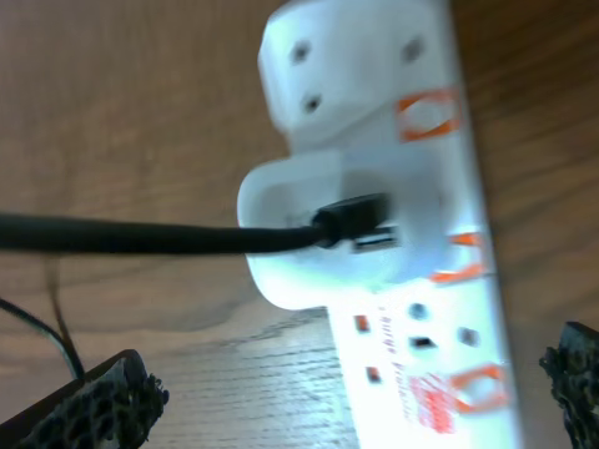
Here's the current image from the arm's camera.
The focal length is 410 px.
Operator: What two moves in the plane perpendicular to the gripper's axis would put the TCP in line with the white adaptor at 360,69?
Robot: 0.8 centimetres to the right; 6.1 centimetres up.
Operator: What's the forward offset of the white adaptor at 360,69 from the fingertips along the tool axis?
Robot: Roughly 8.2 centimetres.
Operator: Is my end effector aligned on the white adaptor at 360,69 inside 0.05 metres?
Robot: No.
